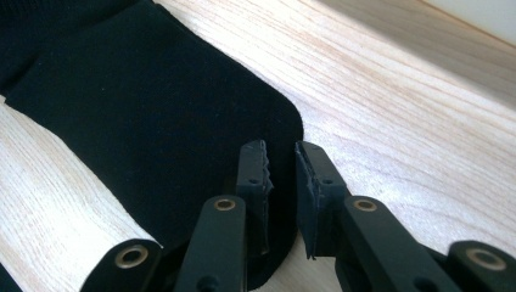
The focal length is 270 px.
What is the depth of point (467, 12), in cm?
10.9
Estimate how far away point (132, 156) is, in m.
0.112
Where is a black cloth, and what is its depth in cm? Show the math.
Pixel: (155, 106)
Opposite edges: (103, 182), (205, 43)
Apparent size = √((205 − 103)² + (182 − 43)²) = 172 px
Real size ≈ 7.8 cm
Distance from the camera = focal length × real size / apparent size = 270 × 7.8 / 172 = 12.2 cm
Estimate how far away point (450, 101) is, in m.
0.111
